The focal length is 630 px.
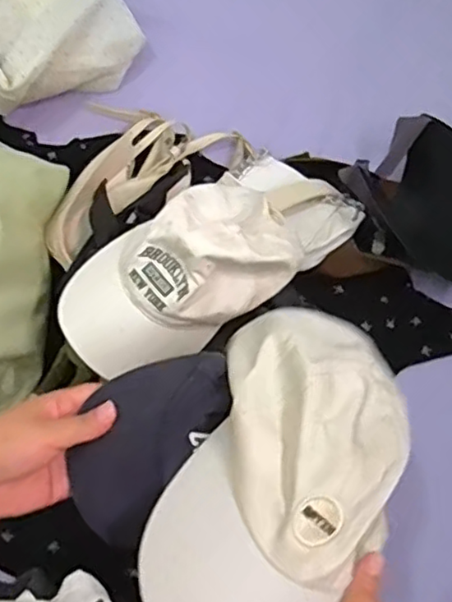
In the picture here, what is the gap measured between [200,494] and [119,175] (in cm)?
50.8

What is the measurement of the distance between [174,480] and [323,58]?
768mm

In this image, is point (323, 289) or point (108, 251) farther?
point (323, 289)

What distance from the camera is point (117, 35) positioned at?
88.6 centimetres

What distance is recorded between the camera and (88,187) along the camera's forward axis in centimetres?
78.9

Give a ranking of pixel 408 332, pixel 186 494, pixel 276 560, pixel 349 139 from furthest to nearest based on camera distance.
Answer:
pixel 349 139 → pixel 408 332 → pixel 186 494 → pixel 276 560

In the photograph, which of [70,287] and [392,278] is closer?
[70,287]

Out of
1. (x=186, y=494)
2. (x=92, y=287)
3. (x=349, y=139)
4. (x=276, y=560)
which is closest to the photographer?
(x=276, y=560)

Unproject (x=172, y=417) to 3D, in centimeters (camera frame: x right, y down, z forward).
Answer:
(-3.7, 8.1, 46.8)

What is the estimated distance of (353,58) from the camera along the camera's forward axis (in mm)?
991

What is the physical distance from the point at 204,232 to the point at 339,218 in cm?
23.7

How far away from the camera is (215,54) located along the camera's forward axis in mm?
984

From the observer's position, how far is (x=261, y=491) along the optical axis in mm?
421

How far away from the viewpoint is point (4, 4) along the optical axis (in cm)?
88.5

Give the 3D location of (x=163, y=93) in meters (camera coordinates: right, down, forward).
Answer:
(-0.101, -0.330, 0.973)

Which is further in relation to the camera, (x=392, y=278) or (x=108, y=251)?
(x=392, y=278)

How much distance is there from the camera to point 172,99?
3.189 ft

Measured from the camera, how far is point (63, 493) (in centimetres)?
49.4

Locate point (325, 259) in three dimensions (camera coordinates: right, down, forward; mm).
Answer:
(129, -54, 813)

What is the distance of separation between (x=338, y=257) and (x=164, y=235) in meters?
0.275

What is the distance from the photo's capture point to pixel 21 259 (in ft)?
2.508

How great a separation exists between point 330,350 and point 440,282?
0.437 meters
